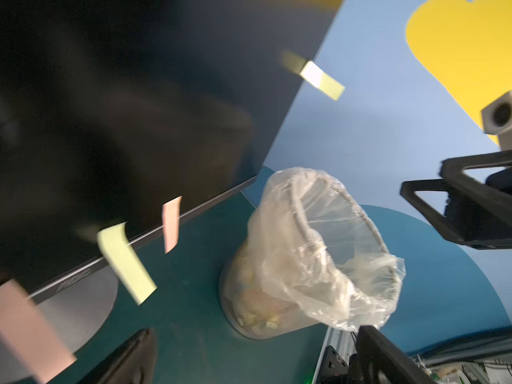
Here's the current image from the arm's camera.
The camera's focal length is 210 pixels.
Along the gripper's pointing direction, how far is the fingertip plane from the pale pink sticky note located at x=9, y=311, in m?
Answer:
The pale pink sticky note located at x=9, y=311 is 0.028 m ahead.
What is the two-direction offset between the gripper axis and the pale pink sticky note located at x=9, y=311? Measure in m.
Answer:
To line the gripper up with the pale pink sticky note located at x=9, y=311 in its own frame, it should move 0.154 m to the left and 0.027 m down.
